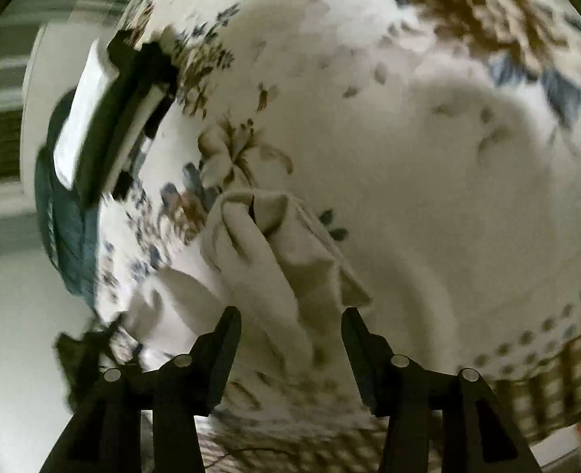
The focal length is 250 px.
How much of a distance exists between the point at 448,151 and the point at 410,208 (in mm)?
47

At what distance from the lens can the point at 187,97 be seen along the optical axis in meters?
0.292

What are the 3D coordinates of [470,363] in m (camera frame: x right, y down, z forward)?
(0.133, 0.092, 0.128)

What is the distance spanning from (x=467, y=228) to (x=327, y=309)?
0.402ft

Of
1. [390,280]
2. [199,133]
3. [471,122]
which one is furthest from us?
[199,133]

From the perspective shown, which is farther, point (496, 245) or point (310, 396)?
point (310, 396)

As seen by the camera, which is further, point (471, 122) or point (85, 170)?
point (85, 170)

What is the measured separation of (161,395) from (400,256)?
15.8cm

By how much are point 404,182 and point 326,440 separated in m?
0.259

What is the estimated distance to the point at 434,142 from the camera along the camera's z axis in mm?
134

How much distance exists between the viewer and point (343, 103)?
0.549ft

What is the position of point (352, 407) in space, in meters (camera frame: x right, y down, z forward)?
(0.056, 0.151, 0.177)

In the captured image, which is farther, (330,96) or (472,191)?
(330,96)

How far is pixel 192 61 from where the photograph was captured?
281mm

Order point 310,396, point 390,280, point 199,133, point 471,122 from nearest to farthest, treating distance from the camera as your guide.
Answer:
point 471,122 < point 390,280 < point 310,396 < point 199,133

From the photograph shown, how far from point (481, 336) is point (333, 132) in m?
0.186

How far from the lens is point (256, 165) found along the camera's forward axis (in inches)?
8.85

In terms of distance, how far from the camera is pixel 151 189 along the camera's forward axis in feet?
1.215

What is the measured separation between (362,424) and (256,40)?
40.0 cm

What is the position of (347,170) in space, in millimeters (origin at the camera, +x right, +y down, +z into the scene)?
(42, -48, 174)

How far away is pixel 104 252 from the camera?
2.060 feet

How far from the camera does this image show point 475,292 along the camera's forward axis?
12.8cm

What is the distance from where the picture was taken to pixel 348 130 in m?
0.169
